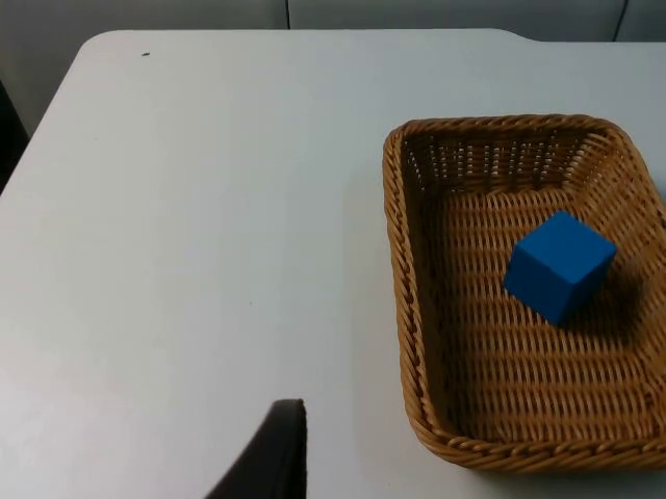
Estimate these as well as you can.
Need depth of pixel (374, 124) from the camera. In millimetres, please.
~641 mm
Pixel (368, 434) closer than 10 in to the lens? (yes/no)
no
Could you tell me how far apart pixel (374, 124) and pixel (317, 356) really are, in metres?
~0.278 m
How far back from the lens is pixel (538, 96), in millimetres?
~665 mm
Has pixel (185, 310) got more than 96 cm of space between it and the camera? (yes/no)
no
